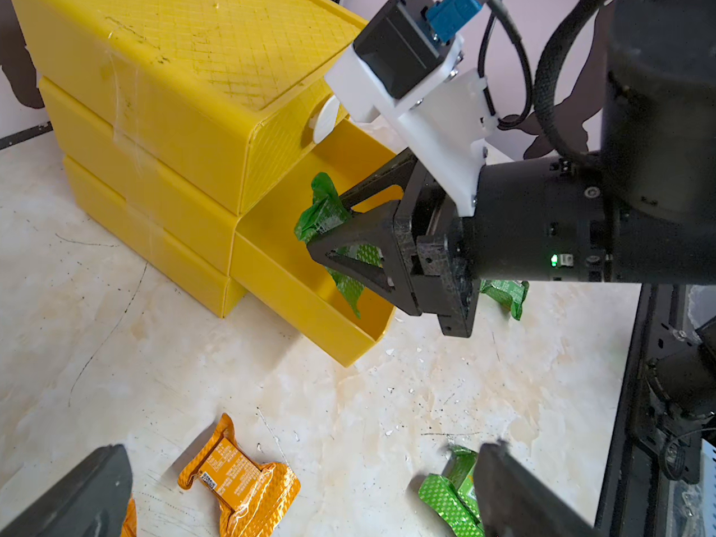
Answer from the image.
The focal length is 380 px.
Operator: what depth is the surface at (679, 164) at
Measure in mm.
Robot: I'd say 134 mm.
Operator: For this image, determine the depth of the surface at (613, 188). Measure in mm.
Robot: Close to 169 mm.
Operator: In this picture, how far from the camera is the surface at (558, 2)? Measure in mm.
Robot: It's about 650 mm away.
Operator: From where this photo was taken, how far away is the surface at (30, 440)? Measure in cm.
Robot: About 25.5 cm.
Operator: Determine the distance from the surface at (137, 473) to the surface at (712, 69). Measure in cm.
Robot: Straight line: 36.6 cm.
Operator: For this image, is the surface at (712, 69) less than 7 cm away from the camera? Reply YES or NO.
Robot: NO.
